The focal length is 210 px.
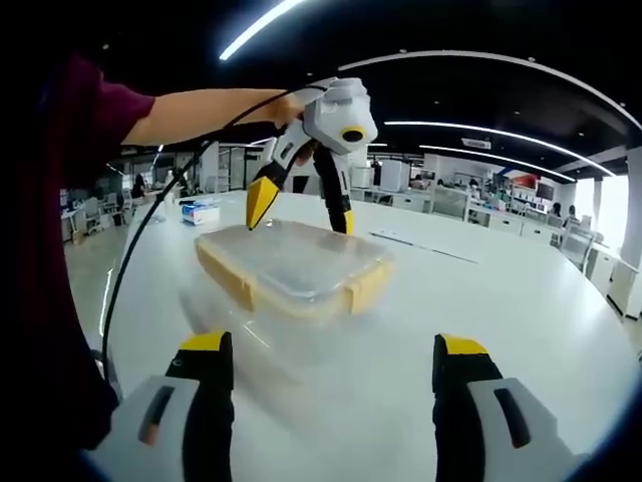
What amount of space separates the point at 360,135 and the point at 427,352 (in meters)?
0.242

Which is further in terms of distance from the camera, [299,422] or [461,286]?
[461,286]

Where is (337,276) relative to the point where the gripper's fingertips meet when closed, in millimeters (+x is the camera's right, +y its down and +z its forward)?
(-9, -33, 23)

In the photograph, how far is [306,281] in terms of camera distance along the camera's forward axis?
14.1 cm

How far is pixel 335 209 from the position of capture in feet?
0.937

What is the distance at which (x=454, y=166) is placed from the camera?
5508 mm

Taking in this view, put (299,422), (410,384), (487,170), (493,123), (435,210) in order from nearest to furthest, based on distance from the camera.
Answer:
(299,422), (410,384), (435,210), (493,123), (487,170)

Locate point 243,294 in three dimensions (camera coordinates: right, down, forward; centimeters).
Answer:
(-6.5, 3.5, 13.9)

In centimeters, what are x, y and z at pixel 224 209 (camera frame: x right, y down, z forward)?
(-50.1, -16.3, 86.5)

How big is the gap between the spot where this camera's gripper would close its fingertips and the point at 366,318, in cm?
10.9

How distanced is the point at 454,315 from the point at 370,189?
2.748 m

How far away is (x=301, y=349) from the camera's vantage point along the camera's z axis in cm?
17.9

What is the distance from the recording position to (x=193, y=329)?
0.583ft

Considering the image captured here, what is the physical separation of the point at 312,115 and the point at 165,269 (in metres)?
0.348

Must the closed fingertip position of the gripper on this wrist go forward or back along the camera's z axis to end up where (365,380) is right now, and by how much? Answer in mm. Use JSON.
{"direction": "forward", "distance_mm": 21}

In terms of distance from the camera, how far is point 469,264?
0.393m

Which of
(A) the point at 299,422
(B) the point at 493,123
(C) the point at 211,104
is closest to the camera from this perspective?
(A) the point at 299,422

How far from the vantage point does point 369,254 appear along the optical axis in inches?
7.53

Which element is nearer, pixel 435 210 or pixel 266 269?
pixel 266 269

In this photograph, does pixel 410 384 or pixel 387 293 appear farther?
pixel 387 293

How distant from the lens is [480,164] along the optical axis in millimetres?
5155

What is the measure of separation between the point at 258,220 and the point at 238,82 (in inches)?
166.01

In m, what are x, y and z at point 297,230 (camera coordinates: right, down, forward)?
(-0.044, -0.018, 0.250)

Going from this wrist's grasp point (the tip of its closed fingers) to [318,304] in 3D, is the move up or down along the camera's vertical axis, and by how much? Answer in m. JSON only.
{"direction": "up", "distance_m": 0.020}

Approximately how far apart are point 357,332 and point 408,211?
962mm

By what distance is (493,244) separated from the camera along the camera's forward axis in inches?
22.18

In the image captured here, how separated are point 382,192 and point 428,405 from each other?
2663 millimetres
